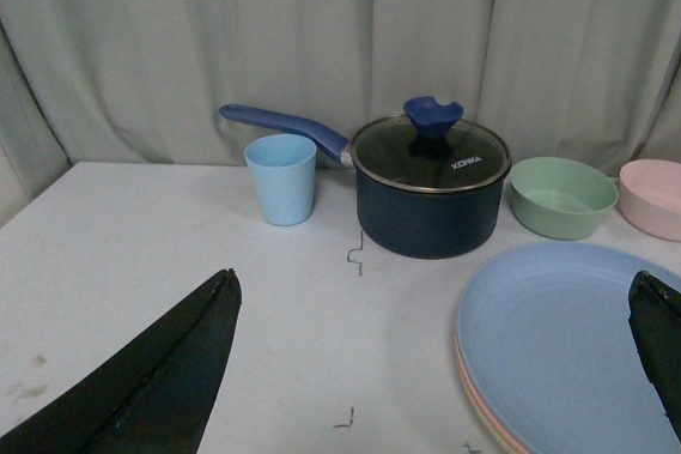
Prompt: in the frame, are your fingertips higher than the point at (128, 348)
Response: Yes.

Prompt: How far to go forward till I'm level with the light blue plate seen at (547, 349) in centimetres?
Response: Around 18.8 centimetres to go.

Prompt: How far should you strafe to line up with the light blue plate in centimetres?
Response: Probably 12.7 centimetres right.

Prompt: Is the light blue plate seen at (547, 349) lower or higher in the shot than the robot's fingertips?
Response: In the shot, the light blue plate seen at (547, 349) appears lower than the robot's fingertips.

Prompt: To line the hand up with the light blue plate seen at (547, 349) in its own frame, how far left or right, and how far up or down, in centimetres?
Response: It's 12.7 centimetres right and 25.1 centimetres down in the gripper's frame.

